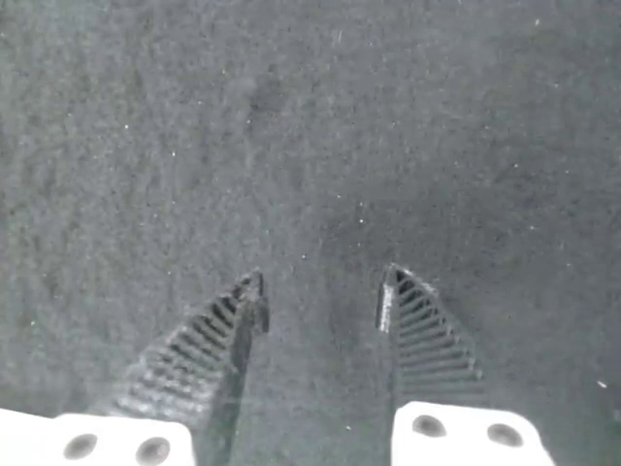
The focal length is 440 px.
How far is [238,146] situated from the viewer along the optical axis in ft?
0.486

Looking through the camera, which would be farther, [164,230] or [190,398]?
[164,230]

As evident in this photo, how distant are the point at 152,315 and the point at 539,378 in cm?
13.1

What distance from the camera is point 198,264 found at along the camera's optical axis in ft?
0.497

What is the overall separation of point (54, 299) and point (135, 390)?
0.092 m

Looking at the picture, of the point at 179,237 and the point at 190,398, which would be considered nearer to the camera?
the point at 190,398

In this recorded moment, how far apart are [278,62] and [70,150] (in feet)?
0.256

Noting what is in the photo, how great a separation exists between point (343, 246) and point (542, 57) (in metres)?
0.086

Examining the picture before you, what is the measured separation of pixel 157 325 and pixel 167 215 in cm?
3.9

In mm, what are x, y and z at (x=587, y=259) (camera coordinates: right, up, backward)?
(90, -11, -141)

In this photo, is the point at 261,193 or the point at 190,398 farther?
the point at 261,193

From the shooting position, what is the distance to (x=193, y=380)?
0.283 ft

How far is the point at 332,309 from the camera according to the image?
0.487ft

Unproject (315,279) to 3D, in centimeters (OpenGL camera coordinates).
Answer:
(0.4, -1.8, -14.8)

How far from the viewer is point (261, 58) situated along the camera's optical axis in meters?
0.146

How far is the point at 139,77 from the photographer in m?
0.150

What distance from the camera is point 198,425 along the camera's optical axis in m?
0.077

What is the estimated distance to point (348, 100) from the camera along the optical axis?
0.145m

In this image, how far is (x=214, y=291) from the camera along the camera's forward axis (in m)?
0.152

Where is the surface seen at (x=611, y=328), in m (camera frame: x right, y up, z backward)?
(0.098, -0.033, -0.142)

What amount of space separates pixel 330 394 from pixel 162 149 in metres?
0.101
